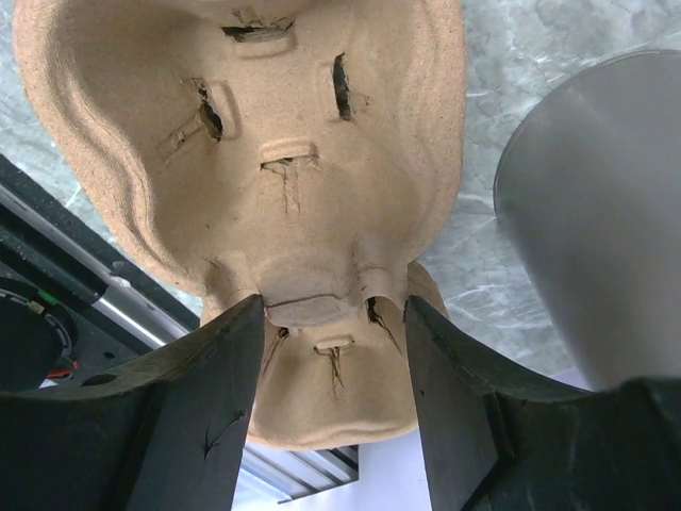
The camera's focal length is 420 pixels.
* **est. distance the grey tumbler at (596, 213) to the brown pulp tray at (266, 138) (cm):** 11.5
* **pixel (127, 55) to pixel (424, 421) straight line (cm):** 12.6
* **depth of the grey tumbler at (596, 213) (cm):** 13.2
